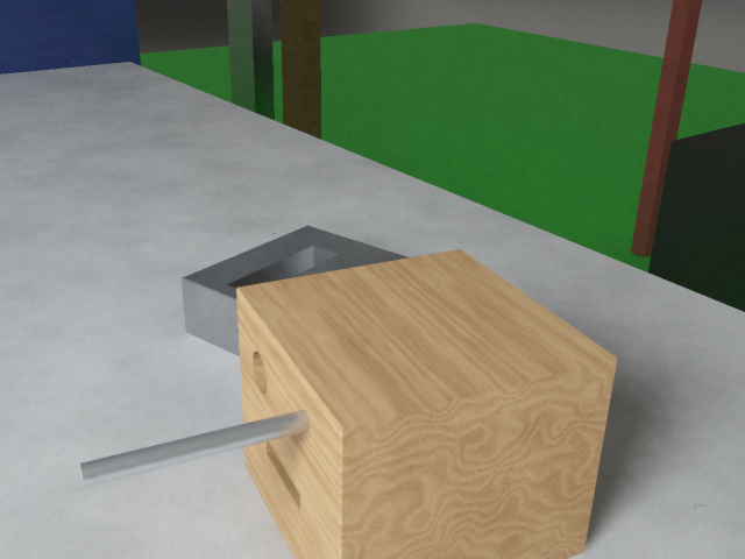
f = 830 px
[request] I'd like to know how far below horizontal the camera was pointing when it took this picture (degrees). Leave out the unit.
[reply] 25
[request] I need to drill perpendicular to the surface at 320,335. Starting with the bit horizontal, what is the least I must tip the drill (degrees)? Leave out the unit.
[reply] 90
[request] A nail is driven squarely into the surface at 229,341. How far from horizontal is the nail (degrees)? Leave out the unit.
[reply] 0
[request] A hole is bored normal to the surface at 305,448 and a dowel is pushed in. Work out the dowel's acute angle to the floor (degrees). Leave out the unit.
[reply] 0
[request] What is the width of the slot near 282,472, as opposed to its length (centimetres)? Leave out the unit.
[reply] 0.6
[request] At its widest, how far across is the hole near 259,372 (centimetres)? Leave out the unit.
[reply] 1.3
